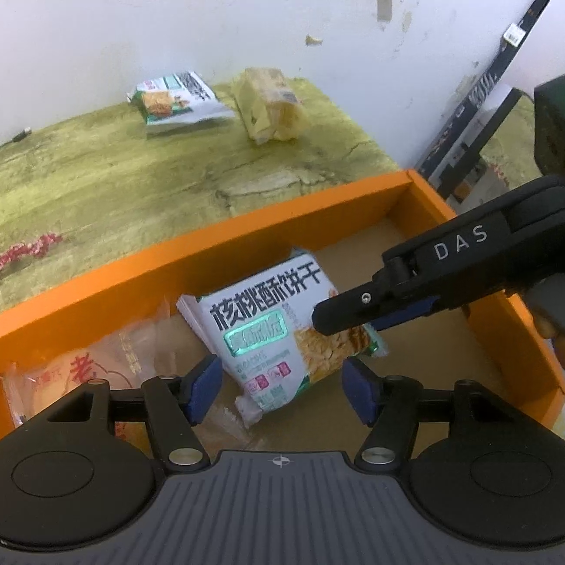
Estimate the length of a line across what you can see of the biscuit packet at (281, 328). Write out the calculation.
Physical span: about 7.2 cm
Opposite edges: (253, 275), (311, 384)
Apparent span = sqrt((311 - 253)^2 + (384 - 275)^2) = 123 px
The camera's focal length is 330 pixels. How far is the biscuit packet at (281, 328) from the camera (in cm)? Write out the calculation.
Depth = focal length * physical span / apparent span = 330 * 7.2 / 123 = 19.3 cm
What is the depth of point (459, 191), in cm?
76.7
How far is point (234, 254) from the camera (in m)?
0.200
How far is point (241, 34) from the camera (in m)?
0.316
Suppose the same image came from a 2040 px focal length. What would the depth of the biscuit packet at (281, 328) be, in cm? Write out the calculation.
Depth = focal length * physical span / apparent span = 2040 * 7.2 / 123 = 119.4 cm
